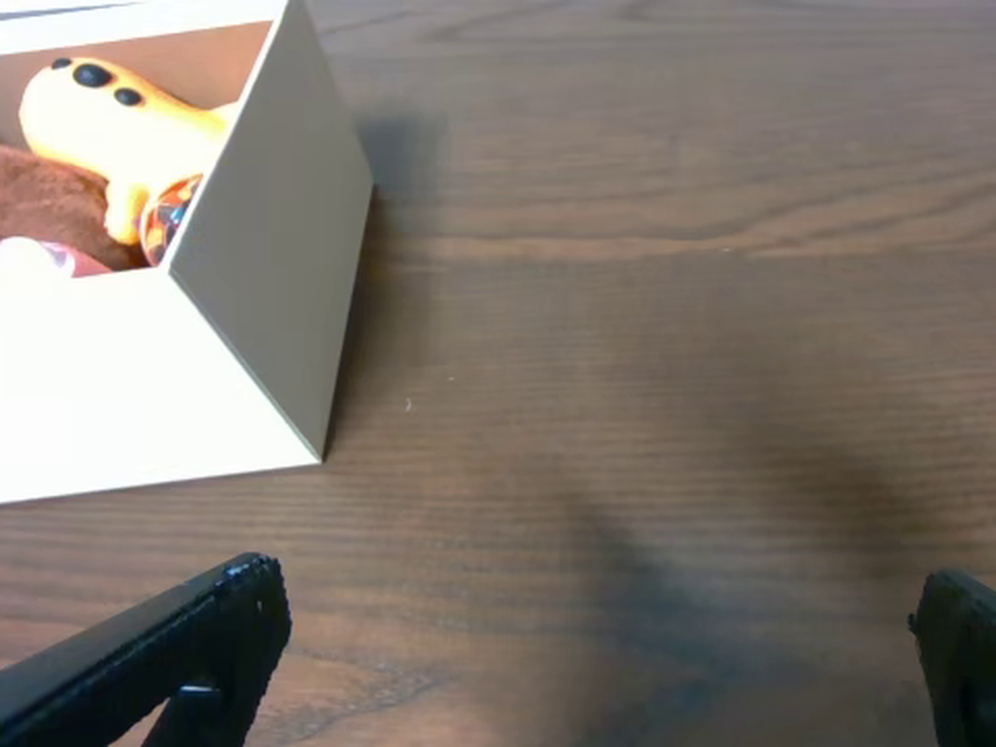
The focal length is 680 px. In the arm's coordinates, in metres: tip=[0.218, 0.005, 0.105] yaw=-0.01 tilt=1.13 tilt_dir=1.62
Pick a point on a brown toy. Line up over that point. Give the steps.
Brown toy: at (13, 194)
Going straight down, the gripper lands: below the picture
Gap right in the picture ~ -0.226 m
Gap up in the picture ~ 0.176 m
Picture right, in the arm's axes = (cos(yaw), sin(yaw)) = (cos(-0.01), sin(-0.01)) = (1.000, -0.010)
Picture up, in the arm's axes = (-sin(yaw), cos(yaw)) = (0.010, 1.000)
Move = gap right * picture right + gap up * picture up = -0.226 * (1.000, -0.010) + 0.176 * (0.010, 1.000) = (-0.224, 0.178) m
Goal = tip + move = (0.218, 0.005) + (-0.224, 0.178) = (-0.006, 0.183) m
Length of the move = sqrt((-0.224)**2 + 0.178**2) = 0.286 m
Lined up before moving (within 0.02 m)? 0.286 >= 0.02, so no
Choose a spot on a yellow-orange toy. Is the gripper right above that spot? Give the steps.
Yellow-orange toy: at (106, 123)
Going straight down, the gripper lands: below the picture
Gap right in the picture ~ -0.210 m
Gap up in the picture ~ 0.222 m
Picture right, in the arm's axes = (cos(yaw), sin(yaw)) = (cos(-0.01), sin(-0.01)) = (1.000, -0.010)
Picture up, in the arm's axes = (-sin(yaw), cos(yaw)) = (0.010, 1.000)
Move = gap right * picture right + gap up * picture up = -0.210 * (1.000, -0.010) + 0.222 * (0.010, 1.000) = (-0.208, 0.224) m
Goal = tip + move = (0.218, 0.005) + (-0.208, 0.224) = (0.010, 0.229) m
Length of the move = sqrt((-0.208)**2 + 0.224**2) = 0.306 m
Lined up (within 0.02 m)? 0.306 >= 0.02, so no
